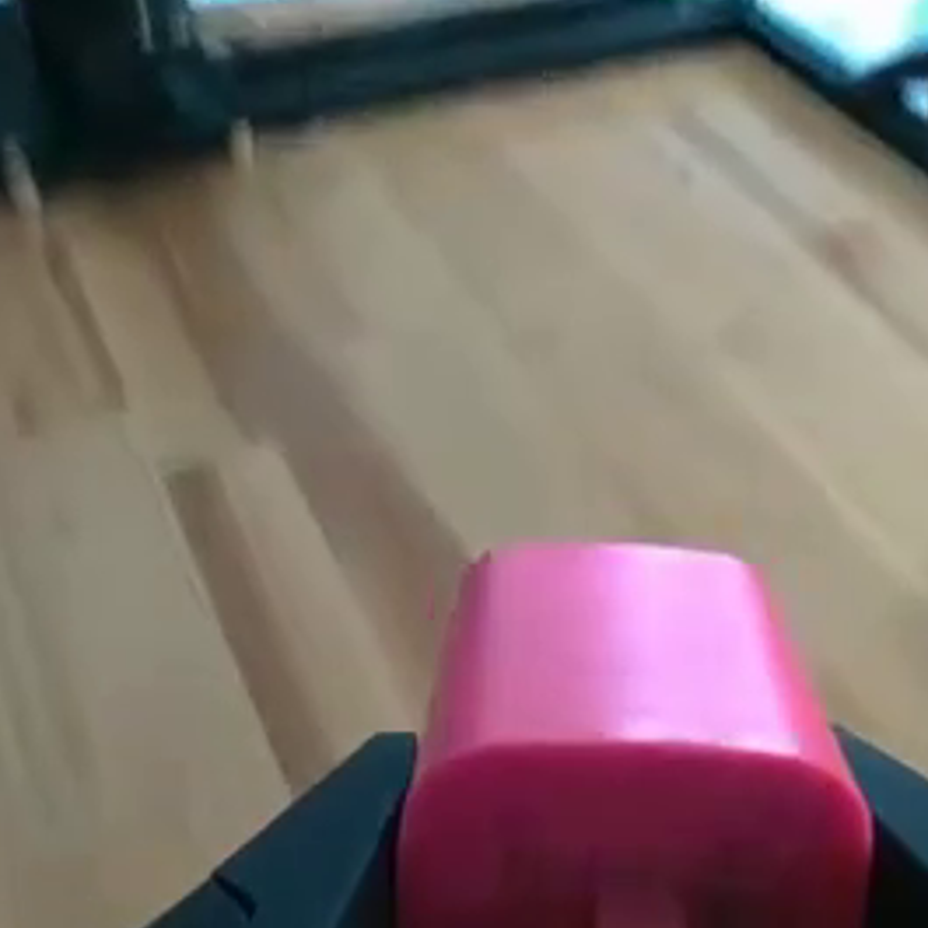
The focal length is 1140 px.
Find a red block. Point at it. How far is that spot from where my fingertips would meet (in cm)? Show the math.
Where the fingertips would meet: at (625, 769), depth ≈ 10.9 cm
Red block: at (635, 807), depth ≈ 8.0 cm
Ahead = object depth - fingertip depth = 8.0 - 10.9 = -2.9 cm
Right of the fingertips ≈ -0.2 cm
Down from the fingertips ≈ -0.2 cm
Distance = √(ahead² + right² + down²) = √((-2.9)² + (-0.2)² + (-0.2)²) = 2.9 cm
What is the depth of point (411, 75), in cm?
62.0
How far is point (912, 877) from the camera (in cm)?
7.7
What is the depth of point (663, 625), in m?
0.096
